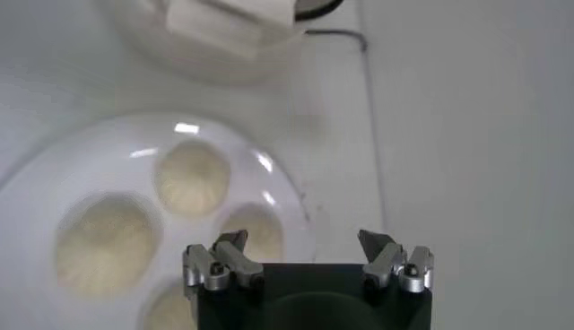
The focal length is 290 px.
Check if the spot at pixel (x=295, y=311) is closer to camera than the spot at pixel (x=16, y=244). Yes.
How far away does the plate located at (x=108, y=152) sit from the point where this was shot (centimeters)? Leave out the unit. 29.5
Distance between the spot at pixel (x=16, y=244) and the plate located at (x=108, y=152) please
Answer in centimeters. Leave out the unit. 10.7
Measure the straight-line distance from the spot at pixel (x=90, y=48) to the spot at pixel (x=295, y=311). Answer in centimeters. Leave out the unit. 34.8
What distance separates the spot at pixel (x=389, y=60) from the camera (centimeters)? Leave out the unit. 49.7
